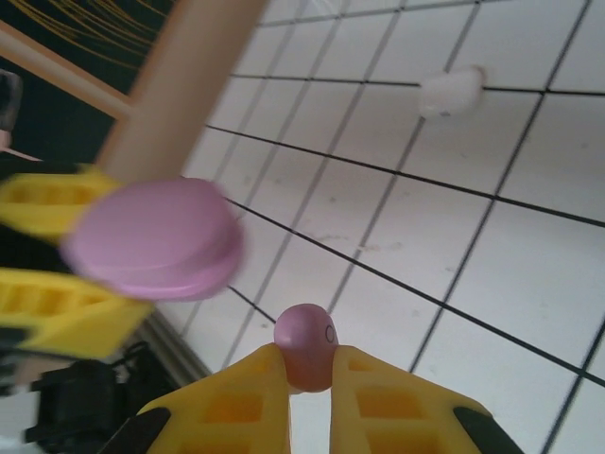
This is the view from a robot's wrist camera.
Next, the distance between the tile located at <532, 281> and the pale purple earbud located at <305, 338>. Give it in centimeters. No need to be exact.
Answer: 26 centimeters
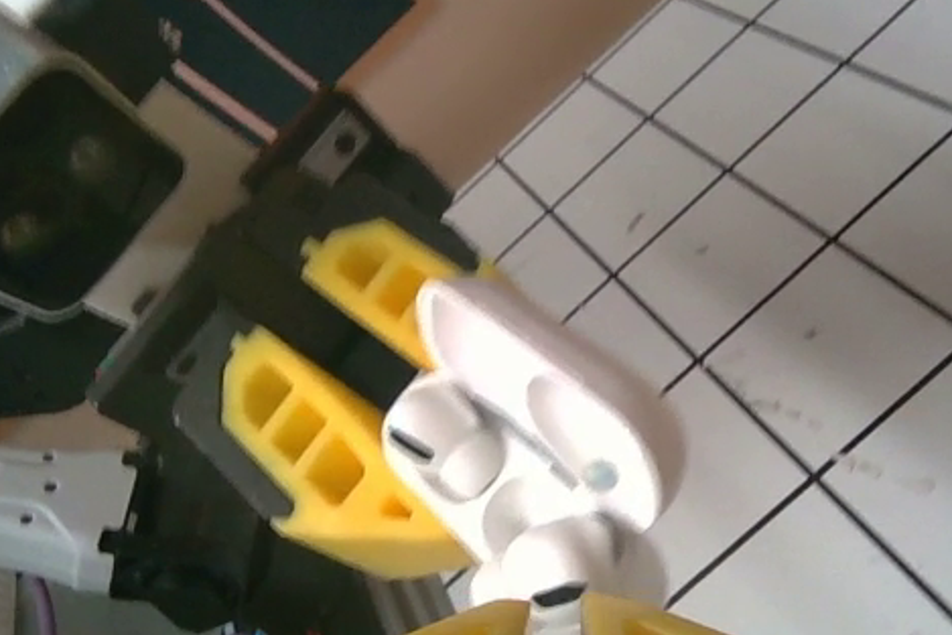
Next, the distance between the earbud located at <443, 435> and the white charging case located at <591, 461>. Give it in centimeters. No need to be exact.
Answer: 3 centimeters
